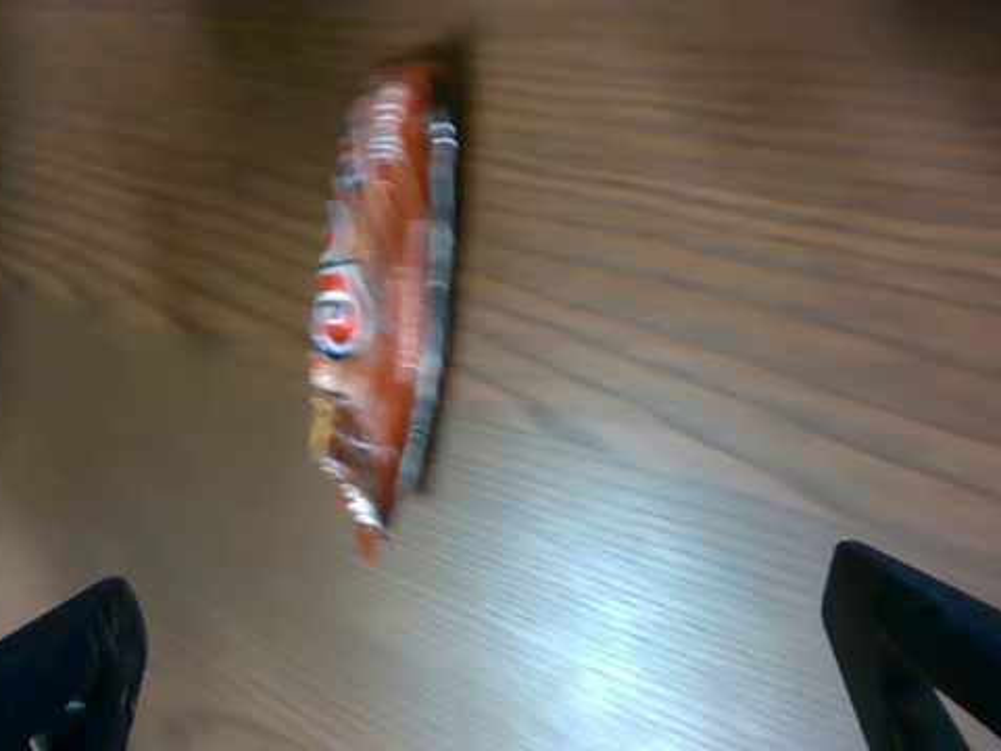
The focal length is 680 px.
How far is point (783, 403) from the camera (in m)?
0.208
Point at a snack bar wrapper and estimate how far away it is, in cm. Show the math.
Position in the image: (388, 259)
Opposite edges: (365, 555), (397, 66)
Span in the image = √((397 - 365)² + (555 - 66)²) = 490 px
Actual span ≈ 17.2 cm
Depth = focal length · actual span / span in the image = 680 · 17.2 / 490 = 23.9 cm
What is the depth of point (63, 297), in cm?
35.2
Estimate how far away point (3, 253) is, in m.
0.370
